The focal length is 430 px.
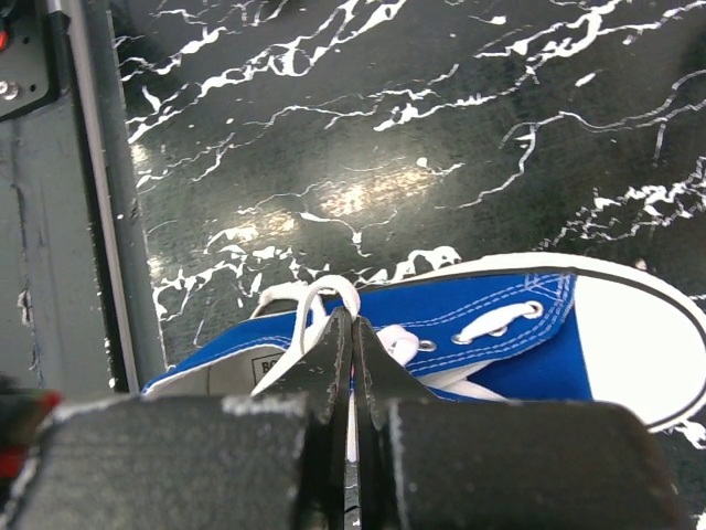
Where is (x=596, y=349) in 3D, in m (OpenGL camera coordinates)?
(0.101, -0.034, -0.182)

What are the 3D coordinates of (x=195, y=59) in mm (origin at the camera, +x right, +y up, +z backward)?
(-112, 146, -298)

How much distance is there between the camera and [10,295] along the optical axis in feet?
1.059

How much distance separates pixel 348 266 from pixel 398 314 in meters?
0.056

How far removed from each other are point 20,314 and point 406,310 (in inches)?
11.64

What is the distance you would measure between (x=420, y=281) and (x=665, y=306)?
106mm

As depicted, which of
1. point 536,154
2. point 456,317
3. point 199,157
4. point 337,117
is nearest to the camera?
point 456,317

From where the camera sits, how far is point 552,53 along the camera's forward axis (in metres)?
0.234

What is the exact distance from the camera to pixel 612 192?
22.2 centimetres

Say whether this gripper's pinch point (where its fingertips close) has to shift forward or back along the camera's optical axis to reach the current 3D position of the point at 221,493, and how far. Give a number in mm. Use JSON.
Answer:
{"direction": "back", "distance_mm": 114}

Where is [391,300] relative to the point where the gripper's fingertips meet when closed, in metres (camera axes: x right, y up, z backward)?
(0.019, 0.004, -0.068)

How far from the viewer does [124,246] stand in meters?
0.308

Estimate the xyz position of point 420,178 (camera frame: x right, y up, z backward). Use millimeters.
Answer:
(37, 53, -249)

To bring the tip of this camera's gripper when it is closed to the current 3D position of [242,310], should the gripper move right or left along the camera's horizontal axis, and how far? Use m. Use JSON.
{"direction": "left", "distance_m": 0.072}

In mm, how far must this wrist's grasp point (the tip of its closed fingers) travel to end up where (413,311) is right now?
70

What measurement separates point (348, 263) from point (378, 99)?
10.0cm

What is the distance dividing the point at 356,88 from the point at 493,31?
8.4cm

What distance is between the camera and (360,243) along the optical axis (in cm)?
25.7

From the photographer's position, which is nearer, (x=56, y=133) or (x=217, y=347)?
(x=217, y=347)

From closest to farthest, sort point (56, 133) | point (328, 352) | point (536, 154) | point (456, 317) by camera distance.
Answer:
point (328, 352) → point (456, 317) → point (536, 154) → point (56, 133)

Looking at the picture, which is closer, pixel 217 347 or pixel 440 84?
pixel 217 347

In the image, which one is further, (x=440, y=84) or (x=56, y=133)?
(x=56, y=133)

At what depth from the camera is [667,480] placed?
0.031 metres

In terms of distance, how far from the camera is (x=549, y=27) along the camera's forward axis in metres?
0.236

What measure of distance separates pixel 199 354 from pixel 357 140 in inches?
5.96

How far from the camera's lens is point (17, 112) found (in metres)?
0.330

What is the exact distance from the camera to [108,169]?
0.316 m
